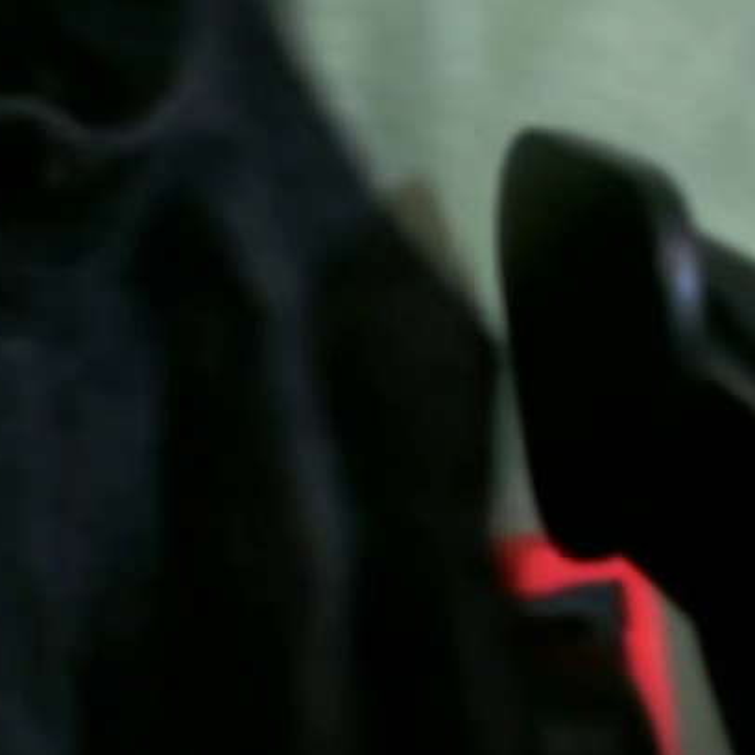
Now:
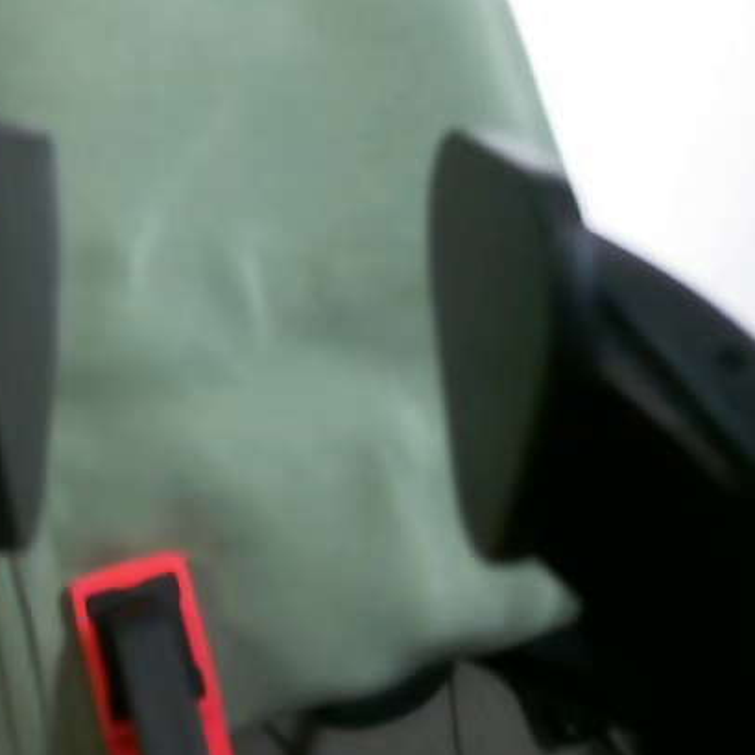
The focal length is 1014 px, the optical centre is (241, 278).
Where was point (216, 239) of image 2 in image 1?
out of view
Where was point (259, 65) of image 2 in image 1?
out of view
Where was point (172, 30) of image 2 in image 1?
out of view
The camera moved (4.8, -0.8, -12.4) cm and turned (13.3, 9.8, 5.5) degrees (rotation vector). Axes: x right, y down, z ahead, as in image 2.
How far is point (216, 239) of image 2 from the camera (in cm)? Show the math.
In image 1: out of view, so can't triangulate
Estimated depth ~ 26.6 cm
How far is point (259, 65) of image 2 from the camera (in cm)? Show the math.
In image 1: out of view, so can't triangulate
Estimated depth ~ 28.0 cm
